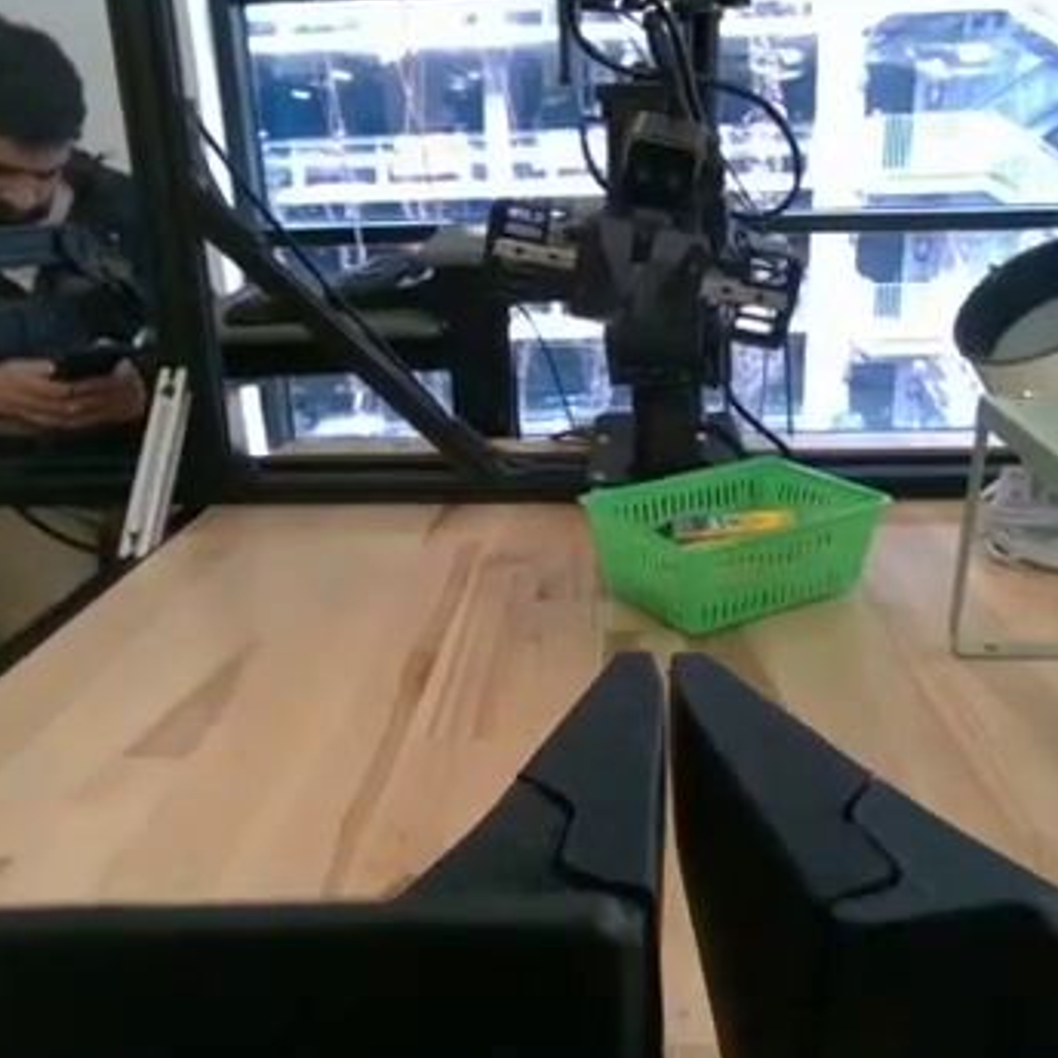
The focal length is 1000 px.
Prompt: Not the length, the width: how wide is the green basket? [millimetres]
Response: Around 165 mm.

